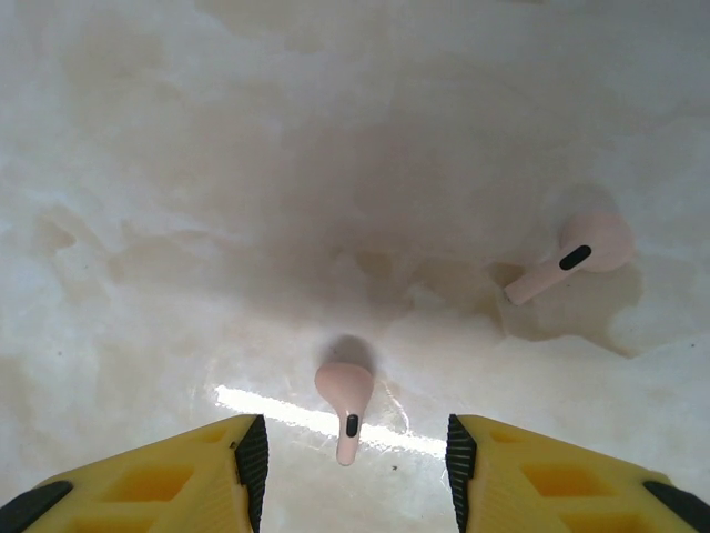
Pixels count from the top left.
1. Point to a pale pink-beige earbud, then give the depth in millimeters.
x=346, y=389, 122 millimetres
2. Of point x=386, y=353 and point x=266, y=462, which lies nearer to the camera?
Point x=266, y=462.
